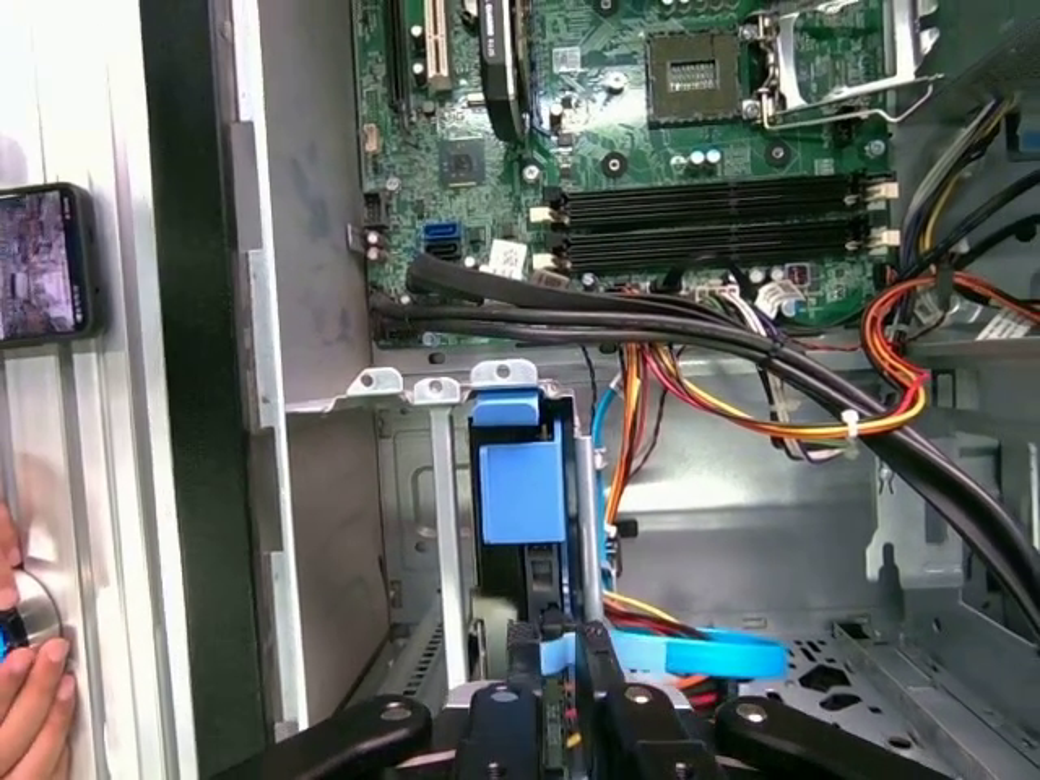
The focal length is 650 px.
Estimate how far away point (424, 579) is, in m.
0.328
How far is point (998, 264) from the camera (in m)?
0.297
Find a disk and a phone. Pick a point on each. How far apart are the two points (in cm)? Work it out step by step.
Disk: at (520, 489), depth ≈ 16.8 cm
Phone: at (41, 260), depth ≈ 32.7 cm
Difference across the image ≈ 26.4 cm
Depth difference = 32.7 − 16.8 = 15.9 cm
Distance = √(difference across the image² + depth difference²) = √(26.4² + 15.9²) = 30.8 cm
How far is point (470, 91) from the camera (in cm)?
30.4
